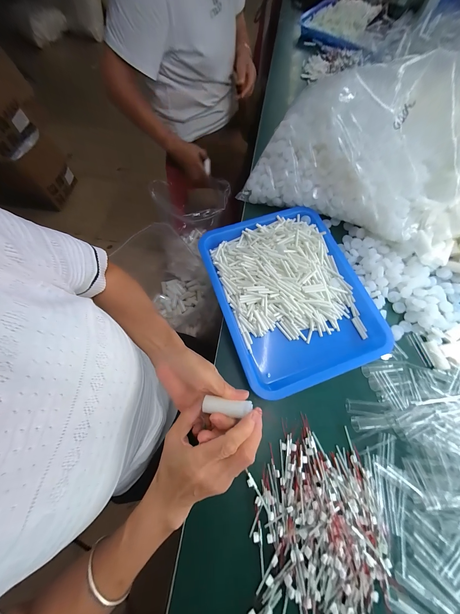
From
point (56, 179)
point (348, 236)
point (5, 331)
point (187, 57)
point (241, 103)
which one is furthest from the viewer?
point (56, 179)

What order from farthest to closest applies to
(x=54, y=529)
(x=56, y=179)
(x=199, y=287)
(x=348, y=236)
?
(x=56, y=179)
(x=199, y=287)
(x=348, y=236)
(x=54, y=529)

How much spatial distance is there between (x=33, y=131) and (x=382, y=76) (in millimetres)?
1557

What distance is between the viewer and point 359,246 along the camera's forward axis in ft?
1.475

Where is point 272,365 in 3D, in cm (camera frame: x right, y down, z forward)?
(7.4, 10.2, 37.8)

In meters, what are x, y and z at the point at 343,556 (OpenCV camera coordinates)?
(0.145, 0.318, 0.277)

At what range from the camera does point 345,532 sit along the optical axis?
287 millimetres

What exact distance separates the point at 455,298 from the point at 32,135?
6.024ft

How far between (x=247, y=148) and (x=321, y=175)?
575mm

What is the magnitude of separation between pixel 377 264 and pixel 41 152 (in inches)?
73.47

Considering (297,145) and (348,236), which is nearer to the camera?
(297,145)

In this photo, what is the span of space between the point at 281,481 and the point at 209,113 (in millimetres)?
1012

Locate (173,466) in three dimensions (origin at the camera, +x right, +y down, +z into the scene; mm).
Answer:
(-61, 173, 237)

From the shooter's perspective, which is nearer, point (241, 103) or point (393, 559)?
point (393, 559)

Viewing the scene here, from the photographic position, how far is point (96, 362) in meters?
0.236

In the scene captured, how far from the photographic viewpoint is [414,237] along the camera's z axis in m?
0.401

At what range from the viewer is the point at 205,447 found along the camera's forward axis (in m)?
0.226

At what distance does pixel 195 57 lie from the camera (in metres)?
0.617

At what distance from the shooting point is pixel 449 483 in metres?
0.301

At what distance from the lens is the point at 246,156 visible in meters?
0.881

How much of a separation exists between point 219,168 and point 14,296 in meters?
0.961

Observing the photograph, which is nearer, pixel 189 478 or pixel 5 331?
pixel 5 331

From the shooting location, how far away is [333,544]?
281 mm
